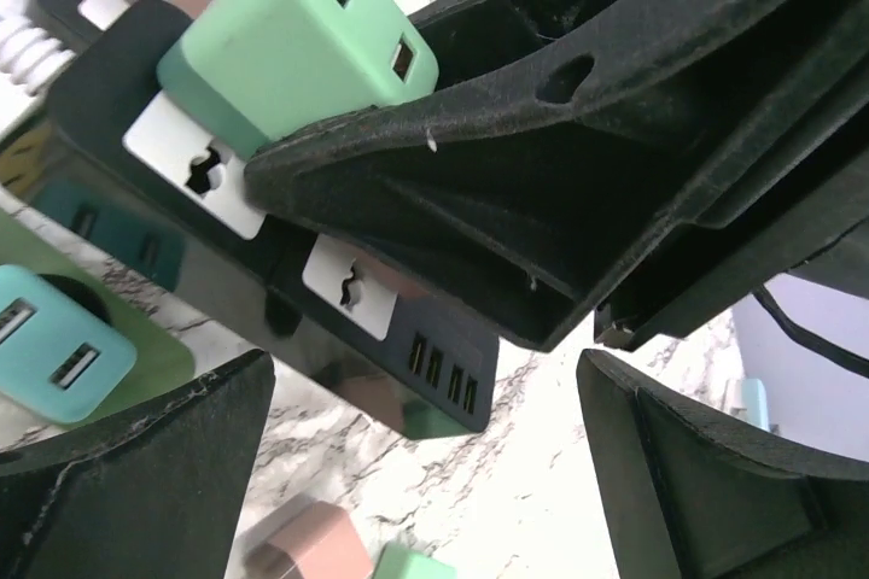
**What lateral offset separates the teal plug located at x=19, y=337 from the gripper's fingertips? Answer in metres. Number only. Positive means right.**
-0.101

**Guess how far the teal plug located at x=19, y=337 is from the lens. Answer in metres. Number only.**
0.129

